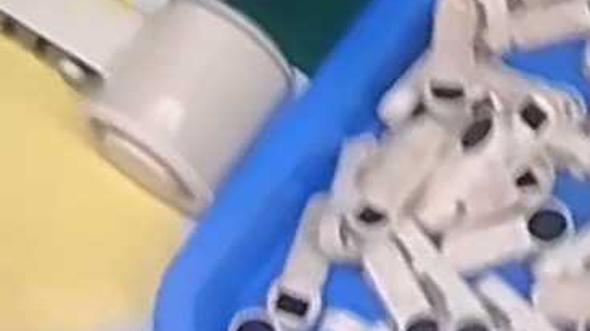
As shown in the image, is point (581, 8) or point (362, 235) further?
point (581, 8)

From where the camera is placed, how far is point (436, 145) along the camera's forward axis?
40.2 centimetres

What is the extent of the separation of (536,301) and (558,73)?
9.2 cm

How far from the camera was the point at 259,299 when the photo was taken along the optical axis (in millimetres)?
394

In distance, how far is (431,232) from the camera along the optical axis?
0.400m

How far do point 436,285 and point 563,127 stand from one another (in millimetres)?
81

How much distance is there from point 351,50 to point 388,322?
3.91 inches

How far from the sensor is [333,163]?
15.92 inches

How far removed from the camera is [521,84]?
420mm

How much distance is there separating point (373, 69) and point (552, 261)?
95mm

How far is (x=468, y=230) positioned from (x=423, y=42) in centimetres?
7.2

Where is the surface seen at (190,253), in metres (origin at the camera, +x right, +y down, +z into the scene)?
(-0.036, 0.030, 0.379)

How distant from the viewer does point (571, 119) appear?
41.6 centimetres

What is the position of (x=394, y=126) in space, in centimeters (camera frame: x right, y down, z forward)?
(3.7, -1.4, 40.8)

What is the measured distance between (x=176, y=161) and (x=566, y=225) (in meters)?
0.144

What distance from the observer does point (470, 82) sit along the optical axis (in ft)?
1.354

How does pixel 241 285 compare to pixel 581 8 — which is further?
pixel 581 8

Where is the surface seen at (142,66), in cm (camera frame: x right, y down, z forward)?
(-5.3, -3.4, 38.3)

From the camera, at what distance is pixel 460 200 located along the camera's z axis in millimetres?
398

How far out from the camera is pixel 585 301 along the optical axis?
0.393 metres
